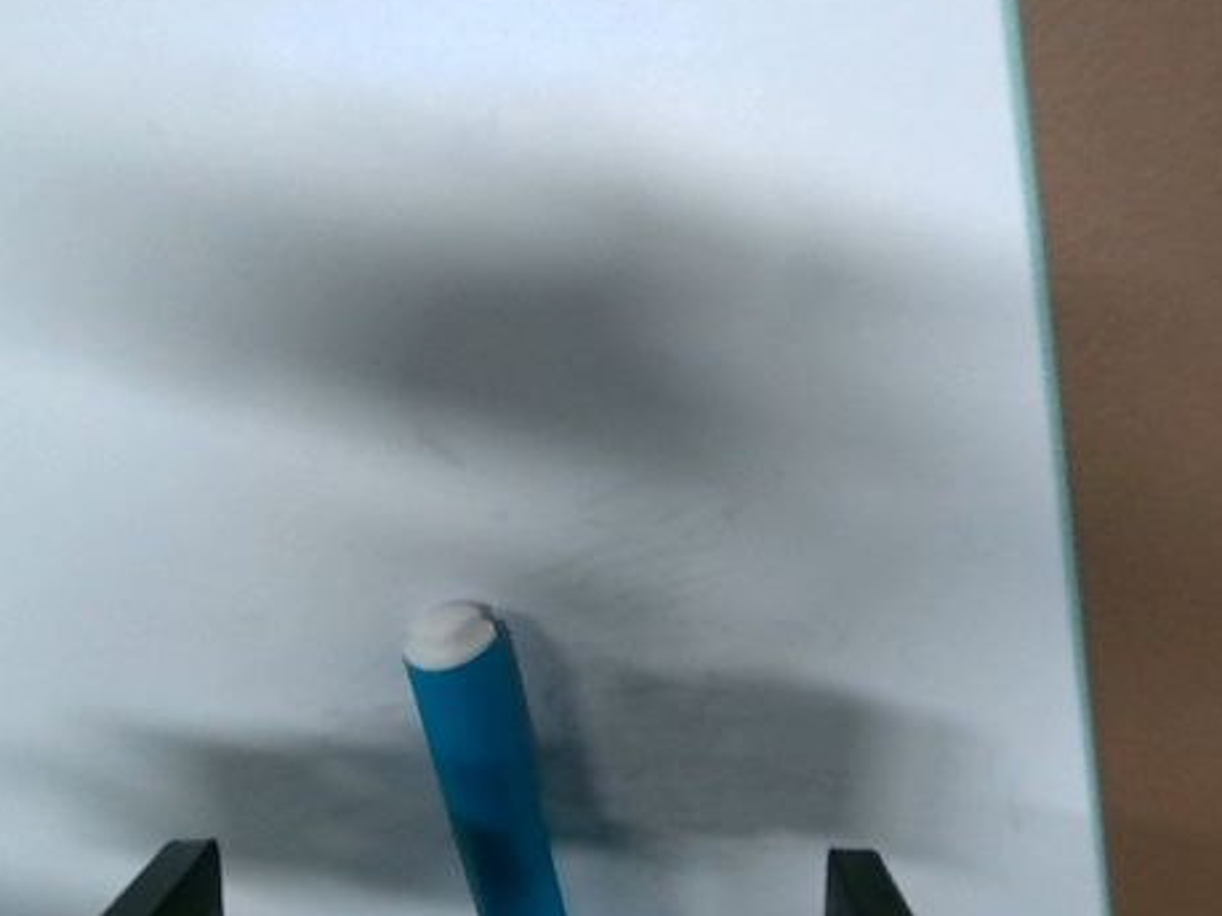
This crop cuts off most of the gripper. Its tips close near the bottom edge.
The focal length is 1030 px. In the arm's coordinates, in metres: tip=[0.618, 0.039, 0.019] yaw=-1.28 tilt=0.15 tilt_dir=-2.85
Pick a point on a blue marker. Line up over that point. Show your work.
Blue marker: pixel (501, 853)
Where the gripper would land: (535, 831)
Error right in the picture ≈ -0.005 m
Error up in the picture ≈ -0.004 m
Picture right, in the arm's axes = (cos(yaw), sin(yaw)) = (cos(-1.28), sin(-1.28)) = (0.287, -0.958)
Picture up, in the arm's axes = (-sin(yaw), cos(yaw)) = (0.958, 0.287)
Move = error right × picture right + error up × picture up = -0.005 × (0.287, -0.958) + (-0.004) × (0.958, 0.287) = (-0.005, 0.004) m
Goal = tip + move = (0.618, 0.039) + (-0.005, 0.004) = (0.613, 0.043) m
Length of the move = √((-0.005)² + 0.004²) = 0.006 m
Lined up before the move (within 0.02 m)? 0.006 < 0.02, so yes
